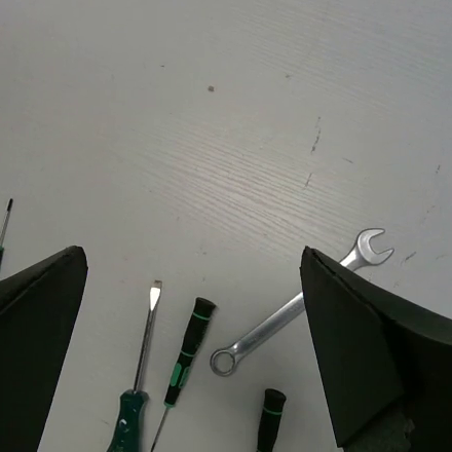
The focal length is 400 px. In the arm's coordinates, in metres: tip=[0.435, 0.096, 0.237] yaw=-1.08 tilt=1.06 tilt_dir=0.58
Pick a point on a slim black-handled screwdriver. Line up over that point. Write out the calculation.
Slim black-handled screwdriver: pixel (274, 398)
Where the gripper would land: (242, 270)
Error right in the image ≈ 0.027 m
Error up in the image ≈ -0.106 m
Image right, in the arm's axes = (cos(yaw), sin(yaw)) = (cos(-1.08), sin(-1.08)) = (0.471, -0.882)
Image up, in the arm's axes = (-sin(yaw), cos(yaw)) = (0.882, 0.471)
Move = error right × image right + error up × image up = 0.027 × (0.471, -0.882) + (-0.106) × (0.882, 0.471) = (-0.081, -0.074) m
Target = tip + move = (0.435, 0.096) + (-0.081, -0.074) = (0.354, 0.022) m
Distance to move = √((-0.081)² + (-0.074)²) = 0.110 m
Lined up to begin with (within 0.02 m)? 0.110 ≥ 0.02, so no
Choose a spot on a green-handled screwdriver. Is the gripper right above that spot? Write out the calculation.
Green-handled screwdriver: pixel (196, 328)
Where the gripper would land: (242, 270)
Error right in the image ≈ -0.039 m
Error up in the image ≈ -0.050 m
Image right, in the arm's axes = (cos(yaw), sin(yaw)) = (cos(-1.08), sin(-1.08)) = (0.471, -0.882)
Image up, in the arm's axes = (-sin(yaw), cos(yaw)) = (0.882, 0.471)
Move = error right × image right + error up × image up = -0.039 × (0.471, -0.882) + (-0.050) × (0.882, 0.471) = (-0.062, 0.011) m
Target = tip + move = (0.435, 0.096) + (-0.062, 0.011) = (0.373, 0.107) m
Distance to move = √((-0.062)² + 0.011²) = 0.063 m
Lined up (within 0.02 m)? 0.063 ≥ 0.02, so no
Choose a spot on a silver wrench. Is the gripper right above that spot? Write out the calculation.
Silver wrench: pixel (361, 256)
Where the gripper would land: (242, 270)
Error right in the image ≈ 0.102 m
Error up in the image ≈ 0.012 m
Image right, in the arm's axes = (cos(yaw), sin(yaw)) = (cos(-1.08), sin(-1.08)) = (0.471, -0.882)
Image up, in the arm's axes = (-sin(yaw), cos(yaw)) = (0.882, 0.471)
Move = error right × image right + error up × image up = 0.102 × (0.471, -0.882) + 0.012 × (0.882, 0.471) = (0.059, -0.084) m
Target = tip + move = (0.435, 0.096) + (0.059, -0.084) = (0.494, 0.012) m
Distance to move = √(0.059² + (-0.084)²) = 0.103 m
Lined up (within 0.02 m)? 0.103 ≥ 0.02, so no
